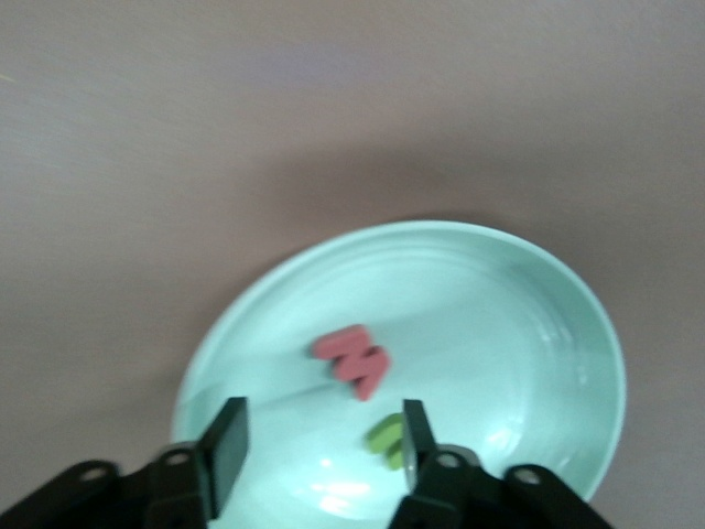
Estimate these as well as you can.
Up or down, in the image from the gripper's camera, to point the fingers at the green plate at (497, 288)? up
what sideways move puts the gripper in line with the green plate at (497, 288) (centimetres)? right by 7.4
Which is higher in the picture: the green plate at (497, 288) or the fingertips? the green plate at (497, 288)
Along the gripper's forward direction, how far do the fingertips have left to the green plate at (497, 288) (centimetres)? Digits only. 2.9
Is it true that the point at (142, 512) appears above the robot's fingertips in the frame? no
